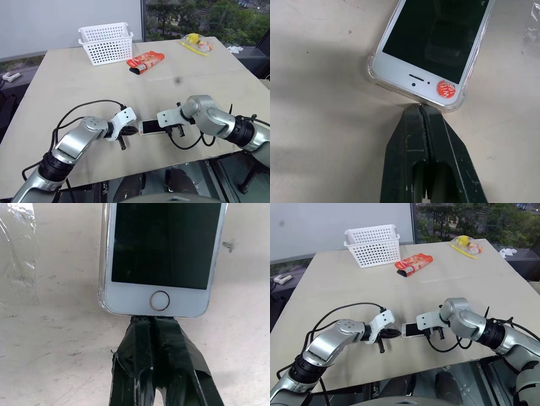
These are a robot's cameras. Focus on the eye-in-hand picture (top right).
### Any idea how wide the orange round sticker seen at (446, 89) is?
1.2 cm

